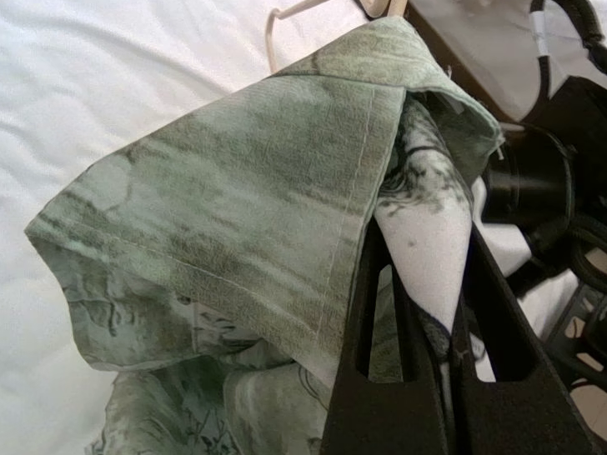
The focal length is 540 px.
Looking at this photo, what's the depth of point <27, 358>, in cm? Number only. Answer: 45.1
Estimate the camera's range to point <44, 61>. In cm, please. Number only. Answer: 53.1
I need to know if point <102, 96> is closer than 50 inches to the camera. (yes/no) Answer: yes
